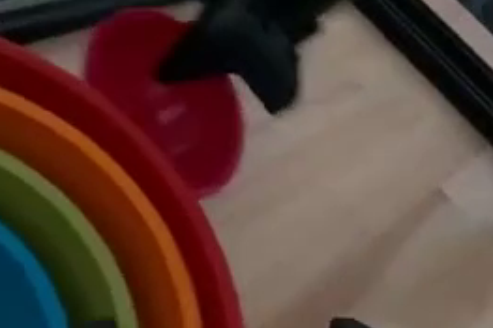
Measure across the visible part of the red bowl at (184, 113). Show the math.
Actual span: about 12.0 cm
Opposite edges: (105, 21), (239, 154)
Span in the image = sqrt((239 - 105)^2 + (154 - 21)^2) = 189 px
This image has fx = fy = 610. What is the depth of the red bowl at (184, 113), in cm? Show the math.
Distance from the camera = focal length * actual span / span in the image = 610 * 12.0 / 189 = 38.7 cm
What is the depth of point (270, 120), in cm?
49.6
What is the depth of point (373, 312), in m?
0.428
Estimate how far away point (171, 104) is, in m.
0.398
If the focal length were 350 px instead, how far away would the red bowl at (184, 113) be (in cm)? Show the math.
Distance from the camera = focal length * actual span / span in the image = 350 * 12.0 / 189 = 22.2 cm
